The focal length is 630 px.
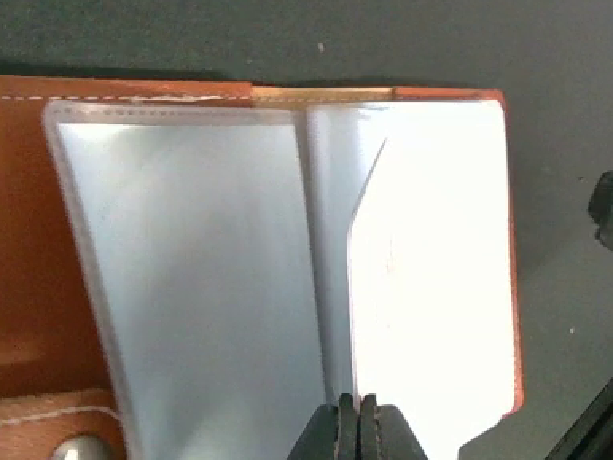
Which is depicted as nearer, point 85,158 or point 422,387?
point 85,158

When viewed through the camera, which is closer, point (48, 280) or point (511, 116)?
point (48, 280)

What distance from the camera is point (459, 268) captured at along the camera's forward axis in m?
0.162

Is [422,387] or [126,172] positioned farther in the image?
[422,387]

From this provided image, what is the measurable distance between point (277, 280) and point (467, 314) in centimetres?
6.7

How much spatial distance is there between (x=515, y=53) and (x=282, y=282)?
0.133 m

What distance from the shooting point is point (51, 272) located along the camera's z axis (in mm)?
98

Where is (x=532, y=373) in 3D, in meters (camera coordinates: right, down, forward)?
(0.080, 0.051, 0.217)

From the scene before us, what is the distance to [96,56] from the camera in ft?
0.357

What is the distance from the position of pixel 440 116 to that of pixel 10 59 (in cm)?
9.9

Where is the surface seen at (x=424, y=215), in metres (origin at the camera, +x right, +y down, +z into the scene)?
(0.029, -0.004, 0.151)

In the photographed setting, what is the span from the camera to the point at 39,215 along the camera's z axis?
0.097m

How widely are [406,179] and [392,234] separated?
0.014 m

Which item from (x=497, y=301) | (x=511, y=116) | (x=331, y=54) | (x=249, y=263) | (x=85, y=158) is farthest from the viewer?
(x=511, y=116)

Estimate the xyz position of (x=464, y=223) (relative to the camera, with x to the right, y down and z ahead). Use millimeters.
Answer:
(42, -2, 163)

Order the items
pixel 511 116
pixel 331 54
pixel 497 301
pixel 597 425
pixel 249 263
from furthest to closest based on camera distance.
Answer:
pixel 597 425
pixel 511 116
pixel 497 301
pixel 331 54
pixel 249 263

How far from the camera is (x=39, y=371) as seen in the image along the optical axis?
0.095 metres

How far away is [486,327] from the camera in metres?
0.174

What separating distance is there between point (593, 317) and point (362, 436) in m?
0.208

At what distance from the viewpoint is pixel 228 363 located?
11.2 centimetres

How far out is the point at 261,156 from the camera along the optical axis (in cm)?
11.9

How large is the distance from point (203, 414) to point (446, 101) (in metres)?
0.114

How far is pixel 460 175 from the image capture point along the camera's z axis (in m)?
0.162
